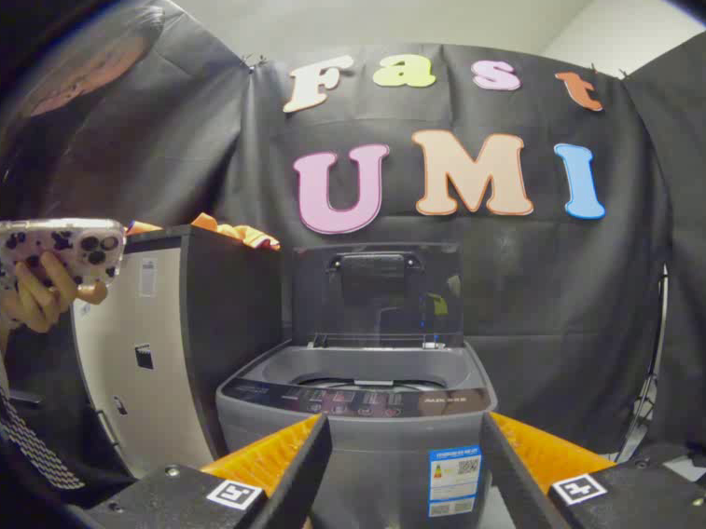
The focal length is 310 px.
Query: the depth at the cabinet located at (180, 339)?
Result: approx. 13.5 inches
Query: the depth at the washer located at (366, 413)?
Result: approx. 11.8 inches
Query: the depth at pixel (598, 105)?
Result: approx. 29.1 inches
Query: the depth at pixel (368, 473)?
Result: approx. 10.5 inches
